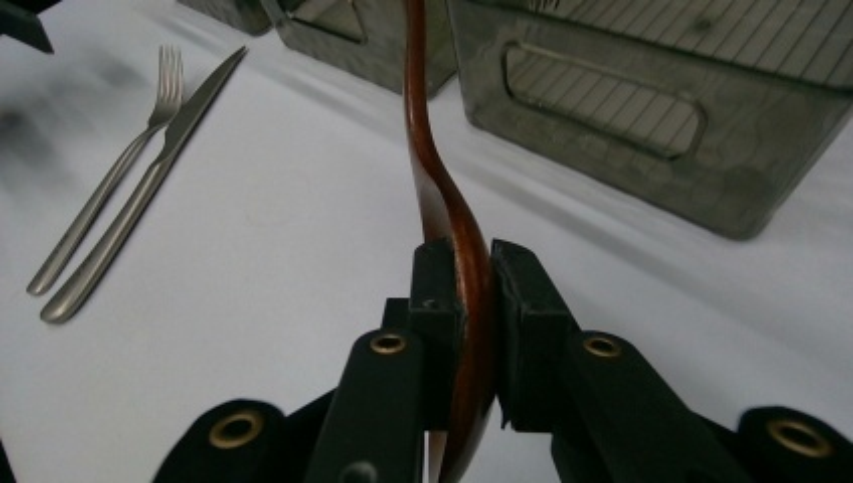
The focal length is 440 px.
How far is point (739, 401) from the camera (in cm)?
15.0
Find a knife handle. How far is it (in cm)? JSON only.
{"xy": [63, 306], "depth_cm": 23.1}
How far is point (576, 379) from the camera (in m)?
0.064
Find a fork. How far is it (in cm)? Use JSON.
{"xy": [169, 83], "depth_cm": 32.7}
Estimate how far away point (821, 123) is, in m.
0.125
